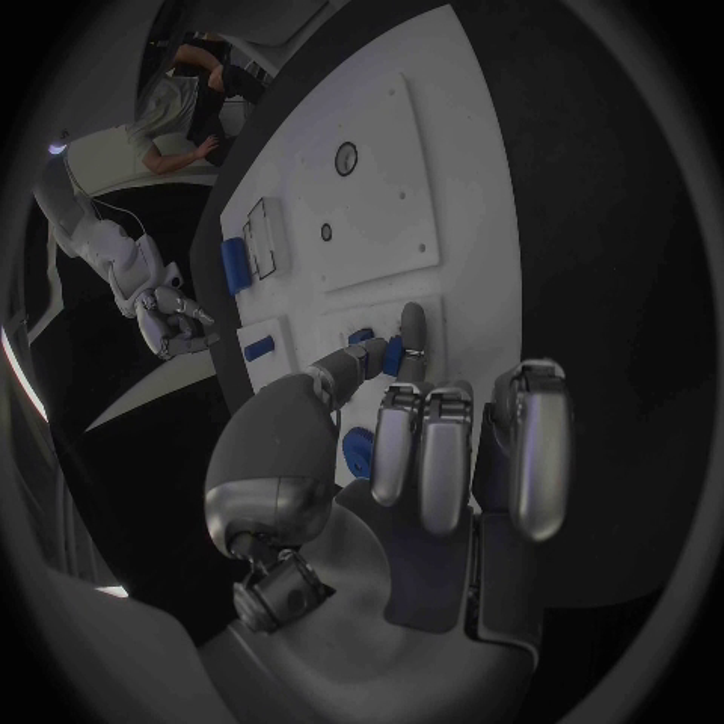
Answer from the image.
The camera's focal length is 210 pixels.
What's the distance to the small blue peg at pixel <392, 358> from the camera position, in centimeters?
roughly 13.0 cm
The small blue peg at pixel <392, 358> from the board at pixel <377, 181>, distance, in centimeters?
roughly 9.7 cm
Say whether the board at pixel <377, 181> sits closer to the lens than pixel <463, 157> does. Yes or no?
no
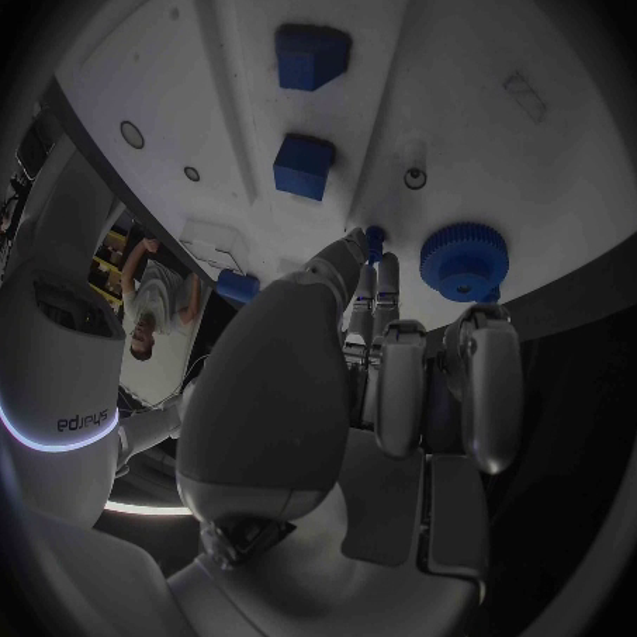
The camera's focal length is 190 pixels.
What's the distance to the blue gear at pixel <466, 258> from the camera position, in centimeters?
roughly 9.0 cm
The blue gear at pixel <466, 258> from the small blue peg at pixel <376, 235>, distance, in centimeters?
roughly 5.8 cm
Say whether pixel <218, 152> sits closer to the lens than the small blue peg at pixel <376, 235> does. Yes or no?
yes
